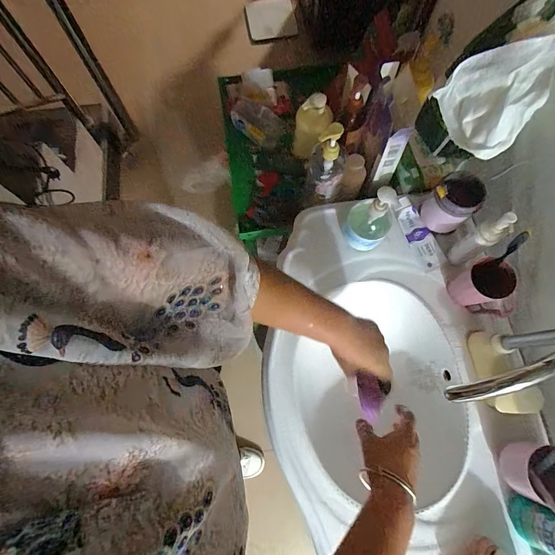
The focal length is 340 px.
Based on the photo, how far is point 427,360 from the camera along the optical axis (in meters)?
0.704

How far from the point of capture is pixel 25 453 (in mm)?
184

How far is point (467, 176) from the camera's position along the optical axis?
0.617 meters

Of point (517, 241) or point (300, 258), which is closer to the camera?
point (517, 241)

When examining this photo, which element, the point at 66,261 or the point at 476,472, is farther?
the point at 476,472

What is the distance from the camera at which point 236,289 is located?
1.145ft

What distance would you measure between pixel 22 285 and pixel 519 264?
0.658 meters

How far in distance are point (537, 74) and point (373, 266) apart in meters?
0.389

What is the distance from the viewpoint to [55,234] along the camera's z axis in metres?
0.244

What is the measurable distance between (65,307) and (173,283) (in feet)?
0.345

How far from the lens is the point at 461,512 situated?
57.1 cm

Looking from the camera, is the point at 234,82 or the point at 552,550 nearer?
the point at 552,550

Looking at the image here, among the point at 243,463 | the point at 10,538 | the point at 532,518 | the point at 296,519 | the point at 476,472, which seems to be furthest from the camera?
the point at 243,463

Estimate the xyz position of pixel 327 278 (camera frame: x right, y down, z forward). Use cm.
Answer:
(10.4, 0.2, 70.3)

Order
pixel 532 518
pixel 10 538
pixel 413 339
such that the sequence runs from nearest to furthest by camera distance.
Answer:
1. pixel 10 538
2. pixel 532 518
3. pixel 413 339

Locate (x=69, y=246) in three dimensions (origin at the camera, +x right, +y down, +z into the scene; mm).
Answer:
(-155, -23, 250)

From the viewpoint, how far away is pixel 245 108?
2.950 ft

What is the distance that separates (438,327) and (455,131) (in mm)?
364

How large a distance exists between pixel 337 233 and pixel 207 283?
417 mm

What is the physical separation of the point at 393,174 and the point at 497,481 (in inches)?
24.72

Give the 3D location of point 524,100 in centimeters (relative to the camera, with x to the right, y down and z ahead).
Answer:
(30.3, -21.7, 41.3)

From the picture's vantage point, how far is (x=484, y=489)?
22.85 inches

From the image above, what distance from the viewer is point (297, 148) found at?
871 millimetres
